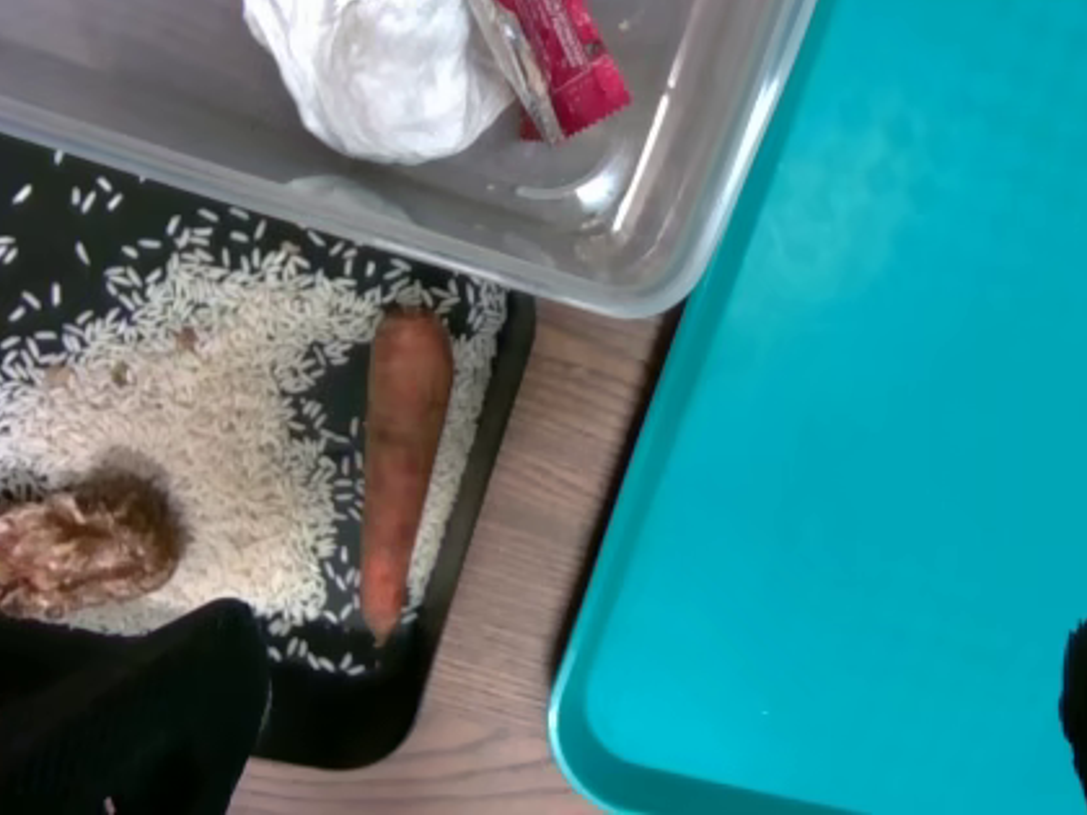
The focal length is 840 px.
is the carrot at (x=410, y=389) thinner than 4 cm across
Yep
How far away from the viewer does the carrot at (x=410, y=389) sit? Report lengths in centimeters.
27
